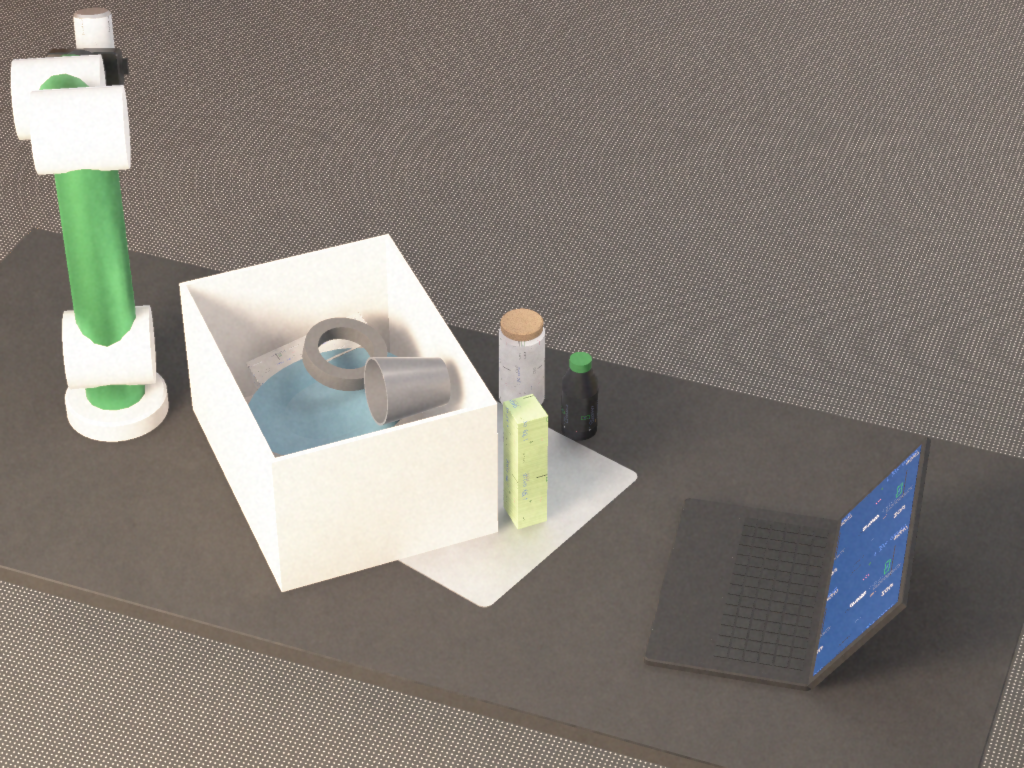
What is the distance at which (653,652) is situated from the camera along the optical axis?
3019 millimetres

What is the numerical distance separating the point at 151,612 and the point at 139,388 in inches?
15.24

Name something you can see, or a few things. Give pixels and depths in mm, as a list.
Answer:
- cup (405, 386): 3104 mm
- jar (521, 355): 3328 mm

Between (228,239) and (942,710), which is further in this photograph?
(228,239)

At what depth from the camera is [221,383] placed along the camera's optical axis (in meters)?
3.158

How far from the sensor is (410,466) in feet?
10.085

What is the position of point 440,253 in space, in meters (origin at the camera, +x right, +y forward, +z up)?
(-0.145, 4.922, 0.265)

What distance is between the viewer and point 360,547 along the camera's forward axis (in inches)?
123.02

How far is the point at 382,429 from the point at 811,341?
5.656 ft

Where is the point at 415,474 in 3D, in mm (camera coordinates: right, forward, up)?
(-123, 3086, -115)

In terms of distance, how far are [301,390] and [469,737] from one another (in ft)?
2.836

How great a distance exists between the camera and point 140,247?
16.202 ft

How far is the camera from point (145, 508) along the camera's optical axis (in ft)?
10.648

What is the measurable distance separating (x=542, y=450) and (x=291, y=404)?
35.8cm

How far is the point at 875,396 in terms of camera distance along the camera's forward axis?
4565 mm

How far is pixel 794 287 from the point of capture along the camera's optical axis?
15.851 feet

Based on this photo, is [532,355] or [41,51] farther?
[41,51]

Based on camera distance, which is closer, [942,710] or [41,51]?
[942,710]
